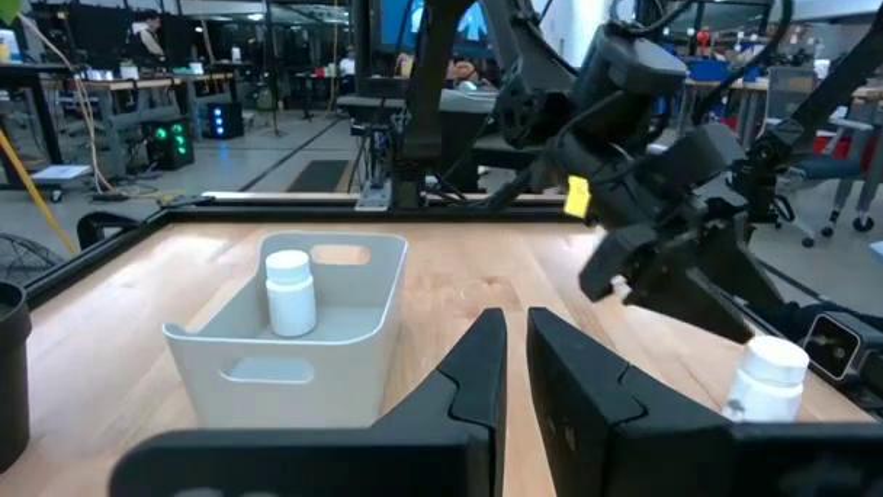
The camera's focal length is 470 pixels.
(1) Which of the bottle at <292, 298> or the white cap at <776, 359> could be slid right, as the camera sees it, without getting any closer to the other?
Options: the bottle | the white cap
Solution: the white cap
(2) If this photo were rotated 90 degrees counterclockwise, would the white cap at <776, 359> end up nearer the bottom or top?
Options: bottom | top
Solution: top
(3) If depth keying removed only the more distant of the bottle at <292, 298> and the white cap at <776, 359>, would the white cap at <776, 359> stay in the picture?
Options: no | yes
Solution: yes
